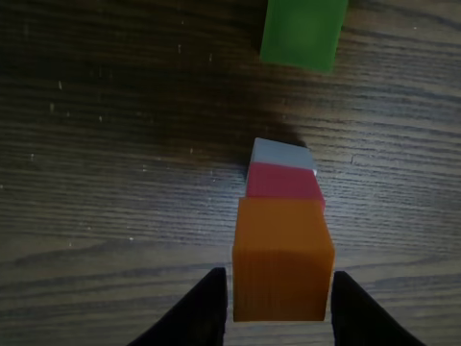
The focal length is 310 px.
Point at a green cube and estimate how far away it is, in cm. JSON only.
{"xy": [303, 24], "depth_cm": 10.3}
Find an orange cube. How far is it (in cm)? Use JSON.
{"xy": [282, 250], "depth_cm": 7.9}
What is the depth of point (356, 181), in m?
0.157
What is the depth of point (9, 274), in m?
0.168
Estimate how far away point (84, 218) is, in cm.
15.7
